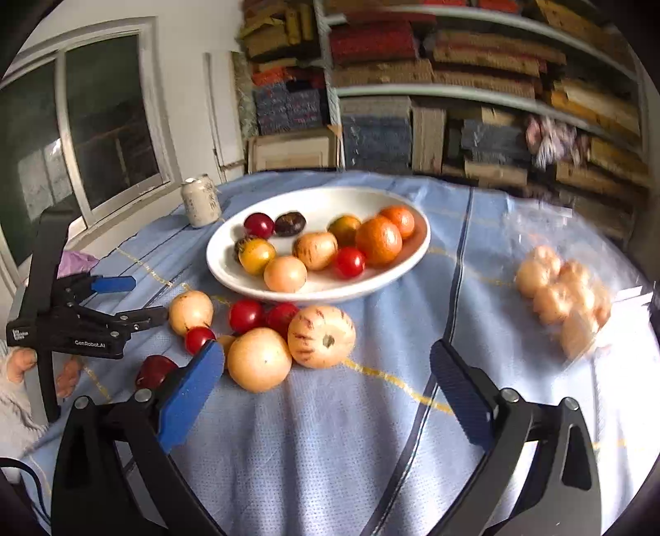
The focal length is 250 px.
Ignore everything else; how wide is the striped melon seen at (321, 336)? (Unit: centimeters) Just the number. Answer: 4.7
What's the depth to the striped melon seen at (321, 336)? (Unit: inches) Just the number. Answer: 6.3
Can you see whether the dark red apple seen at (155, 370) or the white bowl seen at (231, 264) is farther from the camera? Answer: white bowl
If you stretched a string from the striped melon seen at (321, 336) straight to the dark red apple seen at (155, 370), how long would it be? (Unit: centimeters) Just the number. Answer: 12.4
